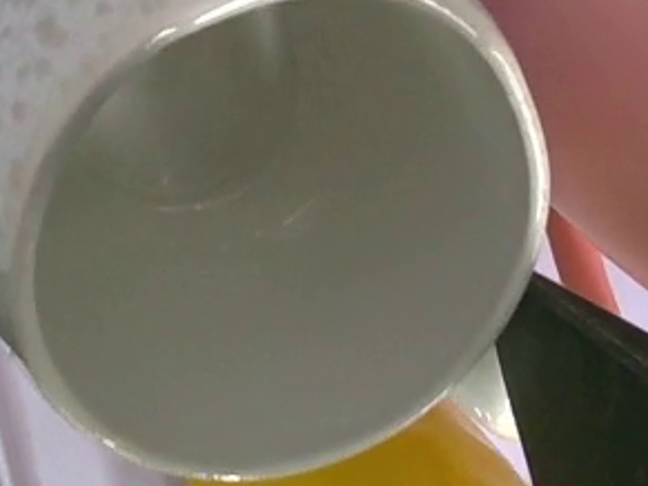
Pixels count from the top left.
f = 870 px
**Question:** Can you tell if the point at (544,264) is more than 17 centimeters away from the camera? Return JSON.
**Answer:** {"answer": true}

